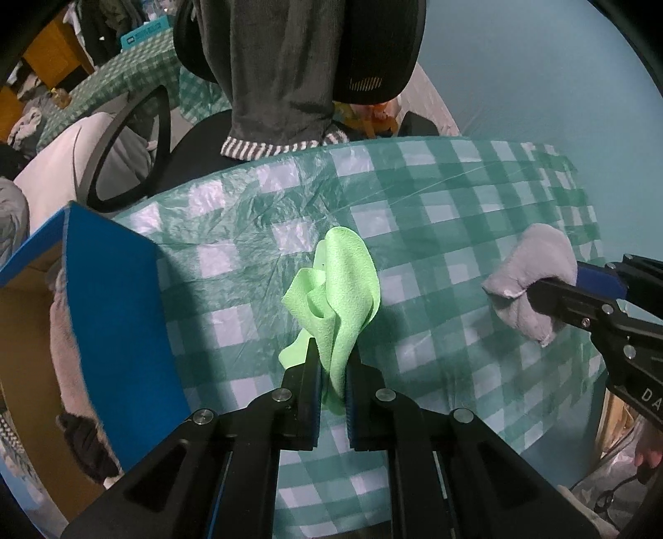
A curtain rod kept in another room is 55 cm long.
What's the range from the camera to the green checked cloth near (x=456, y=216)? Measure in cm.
21.6

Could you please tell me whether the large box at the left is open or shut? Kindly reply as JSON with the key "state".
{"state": "open"}

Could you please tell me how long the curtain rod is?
The curtain rod is 55 cm long.

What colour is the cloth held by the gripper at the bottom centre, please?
Bright green

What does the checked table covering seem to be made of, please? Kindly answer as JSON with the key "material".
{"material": "plastic"}

